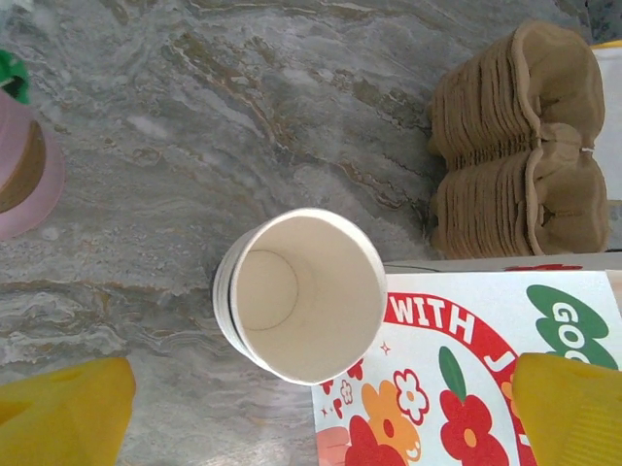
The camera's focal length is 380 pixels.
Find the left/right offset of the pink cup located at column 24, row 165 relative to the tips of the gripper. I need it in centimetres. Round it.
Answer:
16 cm to the left
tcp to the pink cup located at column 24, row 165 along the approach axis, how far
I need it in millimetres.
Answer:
~130 mm
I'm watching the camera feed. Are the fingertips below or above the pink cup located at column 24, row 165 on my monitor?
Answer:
below
